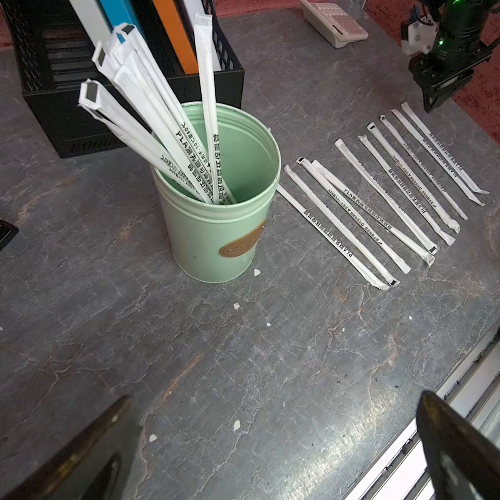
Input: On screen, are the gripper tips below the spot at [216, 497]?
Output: no
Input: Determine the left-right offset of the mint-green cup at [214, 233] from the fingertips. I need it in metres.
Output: 0.053 to the left
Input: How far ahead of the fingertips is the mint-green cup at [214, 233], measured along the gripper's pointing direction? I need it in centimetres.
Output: 15.5
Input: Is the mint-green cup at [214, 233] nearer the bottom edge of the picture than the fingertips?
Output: no
